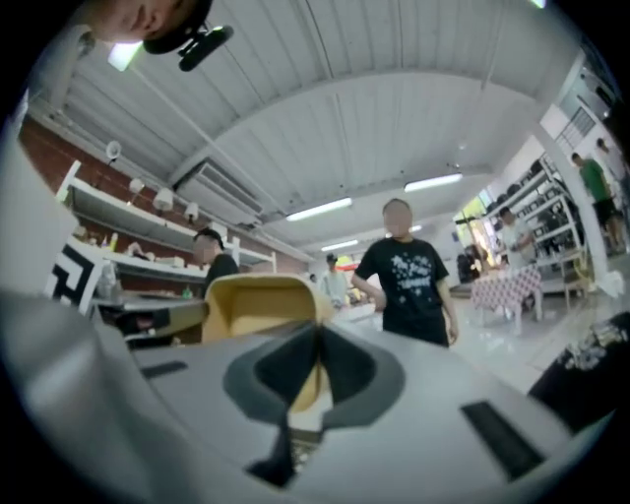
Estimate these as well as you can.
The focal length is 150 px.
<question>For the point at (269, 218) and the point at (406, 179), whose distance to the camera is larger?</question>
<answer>the point at (269, 218)</answer>
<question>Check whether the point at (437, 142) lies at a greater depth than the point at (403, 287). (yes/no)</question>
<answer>yes</answer>
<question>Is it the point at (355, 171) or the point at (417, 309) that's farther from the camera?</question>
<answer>the point at (355, 171)</answer>
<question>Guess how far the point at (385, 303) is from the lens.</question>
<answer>around 0.76 m</answer>
